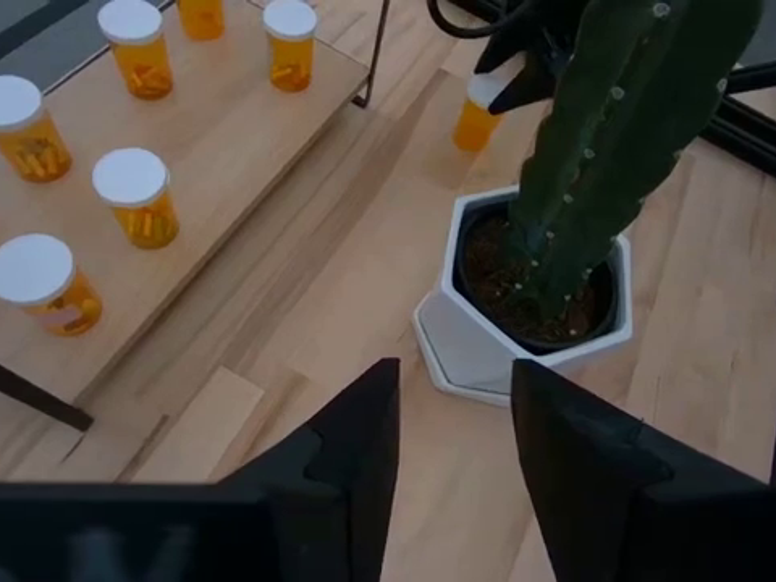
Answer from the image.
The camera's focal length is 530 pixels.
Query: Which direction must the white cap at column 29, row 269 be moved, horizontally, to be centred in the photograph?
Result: Right.
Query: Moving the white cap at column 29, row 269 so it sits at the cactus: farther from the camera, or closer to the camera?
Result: Closer.
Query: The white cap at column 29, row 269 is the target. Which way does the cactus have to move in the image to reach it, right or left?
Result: Left.
